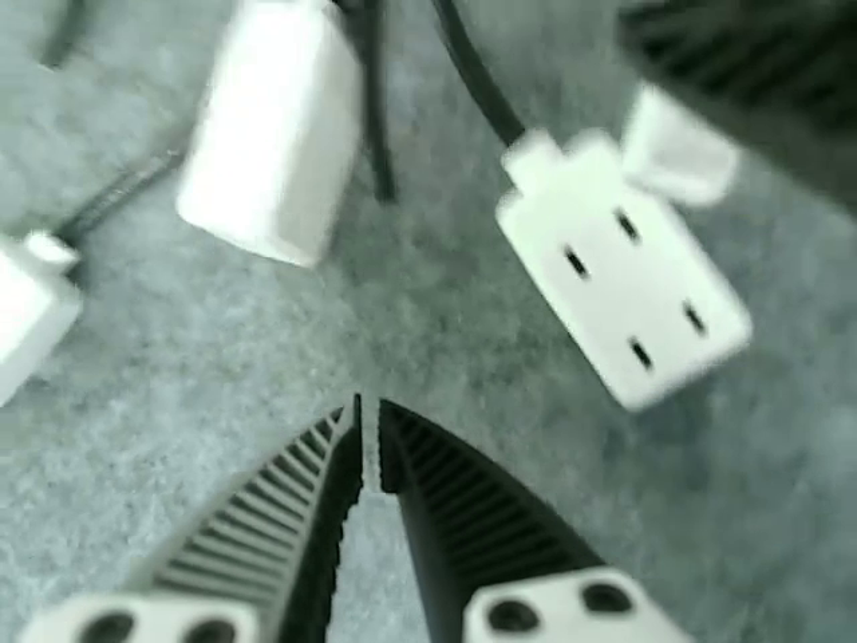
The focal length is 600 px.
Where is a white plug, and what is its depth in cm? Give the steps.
Pixel: (617, 264)
Endpoints: (547, 302), (673, 213)
Size in pixels = √((673 − 547)² + (302 − 213)²) = 154 px
Real size ≈ 2.9 cm
Depth = focal length × real size / size in pixels = 600 × 2.9 / 154 = 11.3 cm
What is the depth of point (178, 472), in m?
0.158
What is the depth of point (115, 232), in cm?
15.9
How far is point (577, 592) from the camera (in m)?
0.073
